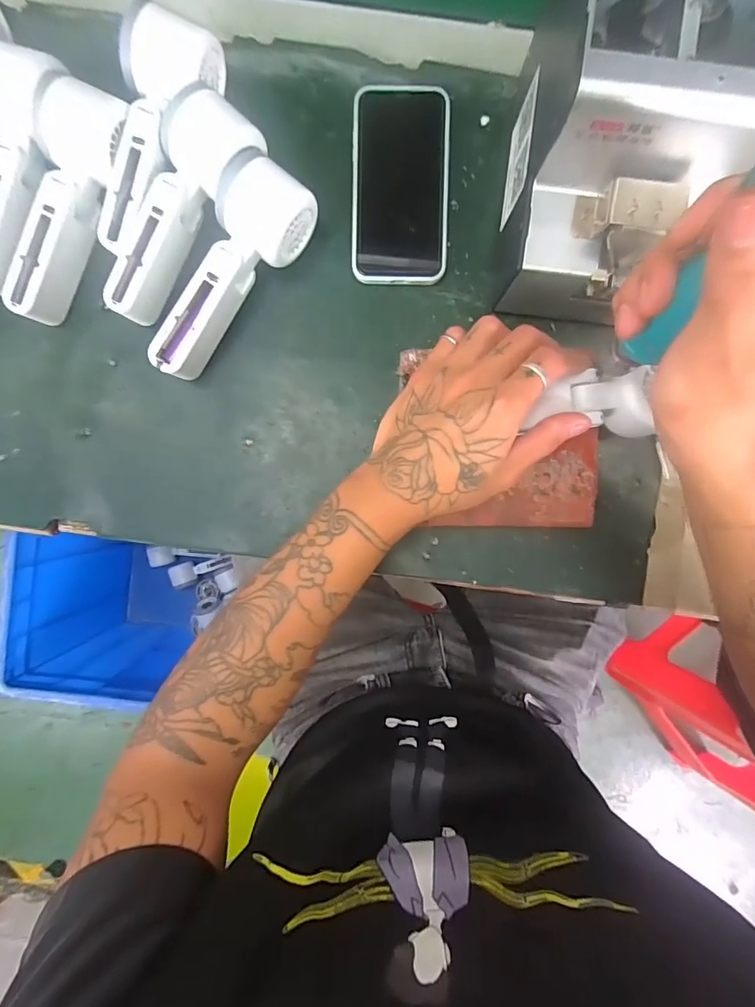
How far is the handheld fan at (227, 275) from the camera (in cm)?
35.3
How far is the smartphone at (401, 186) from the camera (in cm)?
36.8
